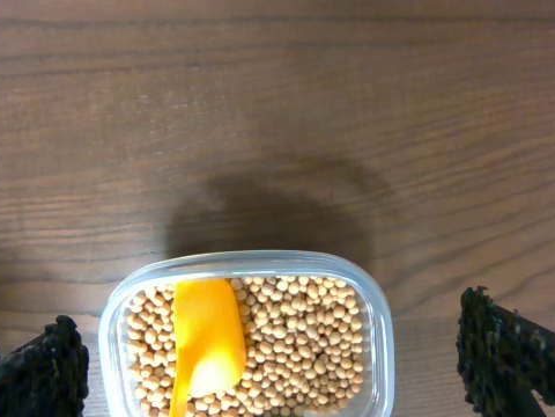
In camera coordinates, the surface at (134, 396) has a depth of 8.4 in.
In this image, the surface at (408, 127) is behind the surface at (186, 385) by roughly 3.0 in.
Given the surface at (36, 356) and the surface at (295, 330), the farther one from the lens is the surface at (295, 330).
Depth-wise, of the surface at (312, 301) and the surface at (421, 224), the nearer is the surface at (312, 301).
Taking depth into account, the surface at (134, 396) and the surface at (186, 385) are 2.1 in apart.
